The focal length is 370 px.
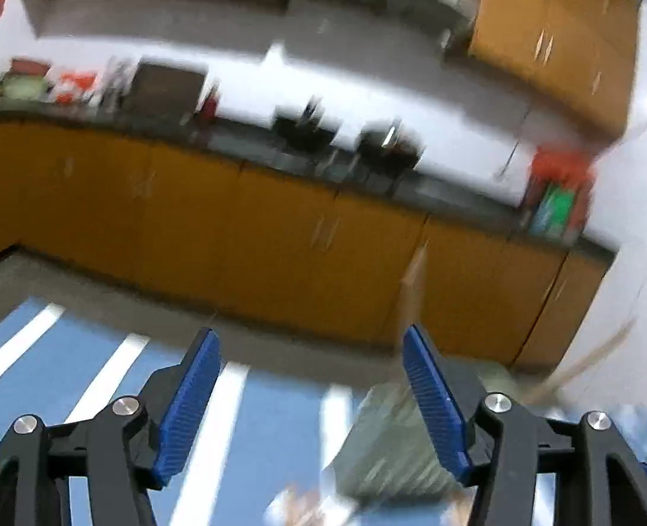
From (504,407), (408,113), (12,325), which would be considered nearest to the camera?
(504,407)

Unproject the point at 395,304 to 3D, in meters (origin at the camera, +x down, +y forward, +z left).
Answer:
(0.185, 1.607, -0.321)

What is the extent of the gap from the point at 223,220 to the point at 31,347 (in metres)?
1.135

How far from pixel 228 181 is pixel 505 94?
1654 mm

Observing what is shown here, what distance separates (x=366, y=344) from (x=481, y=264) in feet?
2.111

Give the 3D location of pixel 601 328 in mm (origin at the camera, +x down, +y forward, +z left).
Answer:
(385, 1557, -1514)

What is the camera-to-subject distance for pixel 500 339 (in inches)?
67.39

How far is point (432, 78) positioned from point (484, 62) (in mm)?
359

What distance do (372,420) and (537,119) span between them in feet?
7.441

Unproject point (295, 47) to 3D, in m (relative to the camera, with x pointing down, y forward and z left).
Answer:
(-1.132, 1.694, 0.143)

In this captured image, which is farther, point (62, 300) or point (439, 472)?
point (62, 300)

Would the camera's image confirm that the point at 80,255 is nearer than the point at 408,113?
Yes

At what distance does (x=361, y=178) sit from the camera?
146.0 cm

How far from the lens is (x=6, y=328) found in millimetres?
337

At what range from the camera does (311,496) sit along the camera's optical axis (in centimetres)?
30.9

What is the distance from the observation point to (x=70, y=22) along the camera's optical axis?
1513mm

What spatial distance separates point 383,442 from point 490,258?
1460mm

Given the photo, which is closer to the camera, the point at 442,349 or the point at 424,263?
the point at 424,263

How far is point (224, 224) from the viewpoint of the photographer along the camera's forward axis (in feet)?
4.722

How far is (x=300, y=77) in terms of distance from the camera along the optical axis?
175.4 cm

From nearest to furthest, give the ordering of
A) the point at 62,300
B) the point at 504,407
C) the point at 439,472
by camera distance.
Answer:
the point at 504,407, the point at 439,472, the point at 62,300

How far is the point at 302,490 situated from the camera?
0.313m

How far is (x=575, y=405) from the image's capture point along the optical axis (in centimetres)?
157.8
